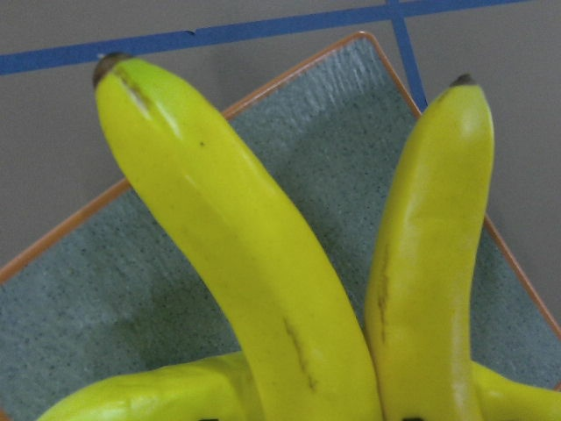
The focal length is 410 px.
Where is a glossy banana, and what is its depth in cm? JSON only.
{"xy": [423, 262], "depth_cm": 13.4}
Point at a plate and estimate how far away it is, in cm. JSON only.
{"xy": [102, 300], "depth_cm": 15.9}
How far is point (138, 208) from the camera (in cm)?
15.9
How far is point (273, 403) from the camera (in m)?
0.123
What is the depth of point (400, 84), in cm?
19.1
